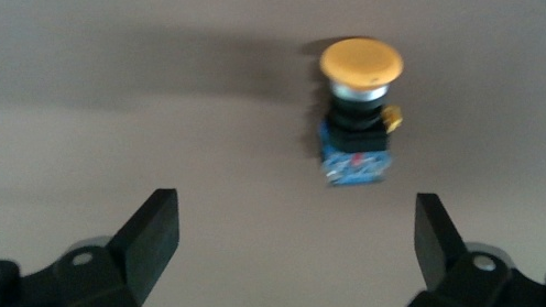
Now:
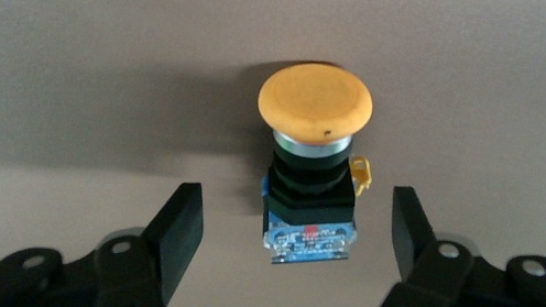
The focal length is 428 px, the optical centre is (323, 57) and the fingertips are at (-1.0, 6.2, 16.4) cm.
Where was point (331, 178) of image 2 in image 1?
[372, 117]
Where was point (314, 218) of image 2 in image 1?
[360, 147]
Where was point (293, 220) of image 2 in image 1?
[345, 149]
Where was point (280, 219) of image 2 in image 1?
[336, 149]
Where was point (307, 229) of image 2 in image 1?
[355, 156]
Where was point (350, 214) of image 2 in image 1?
[387, 144]
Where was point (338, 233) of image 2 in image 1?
[377, 160]
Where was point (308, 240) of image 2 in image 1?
[356, 166]
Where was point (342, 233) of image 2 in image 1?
[381, 160]
